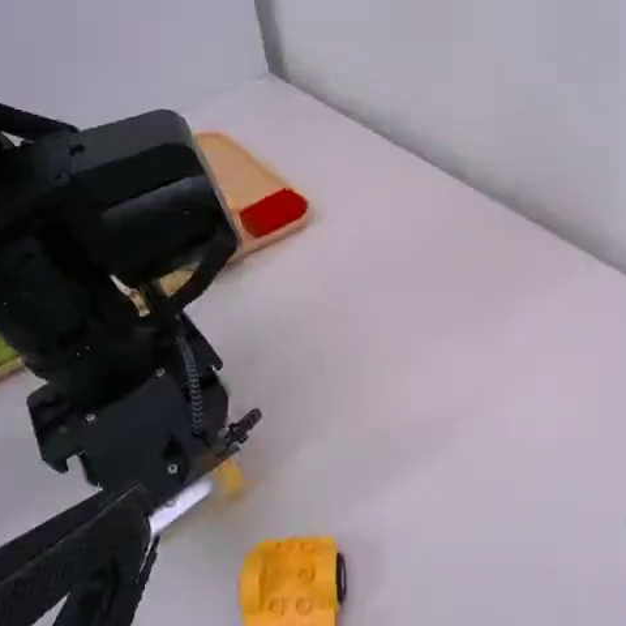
- I'm the arm. In my wrist camera, how far is the yellow wheeled block at column 292, row 581 above or below where I'm pointing?
- Down 191 millimeters
- Estimate how far from the lens the yellow wheeled block at column 292, row 581 is.
- About 293 millimeters
- Looking at the gripper, is the yellow wheeled block at column 292, row 581 off to its left or its right?
- Left
